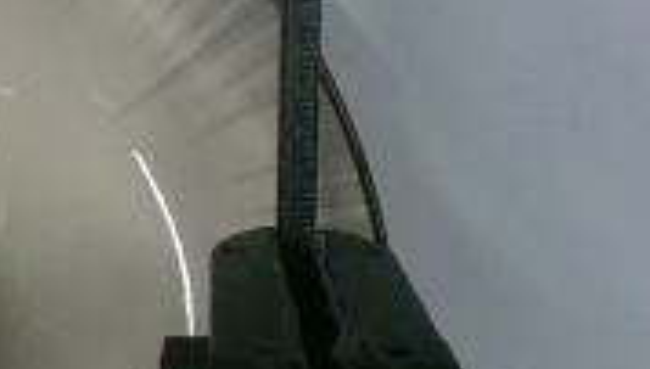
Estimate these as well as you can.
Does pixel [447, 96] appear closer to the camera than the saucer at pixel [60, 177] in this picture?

No

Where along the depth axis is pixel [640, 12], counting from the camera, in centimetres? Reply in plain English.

The distance from the camera to pixel [640, 12] is 15.8 cm.

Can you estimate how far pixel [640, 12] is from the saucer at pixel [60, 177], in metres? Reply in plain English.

The 3D distance between the saucer at pixel [60, 177] and pixel [640, 12] comes to 0.110 m.

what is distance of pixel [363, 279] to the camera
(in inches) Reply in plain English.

Seen from the camera, pixel [363, 279] lies at a depth of 3.7 in.

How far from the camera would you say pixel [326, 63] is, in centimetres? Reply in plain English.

Relative to the camera, pixel [326, 63] sits at a depth of 14.1 cm.

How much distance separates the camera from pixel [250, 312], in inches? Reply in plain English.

Relative to the camera, pixel [250, 312] sits at a depth of 3.3 in.

